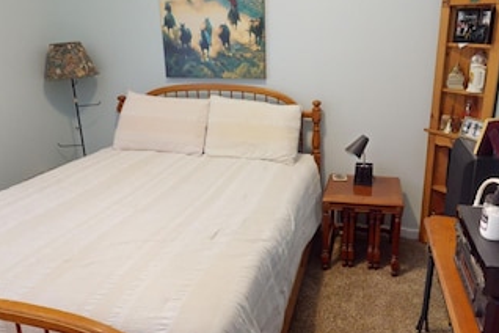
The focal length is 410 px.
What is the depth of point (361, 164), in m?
2.756
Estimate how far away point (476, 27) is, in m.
2.463
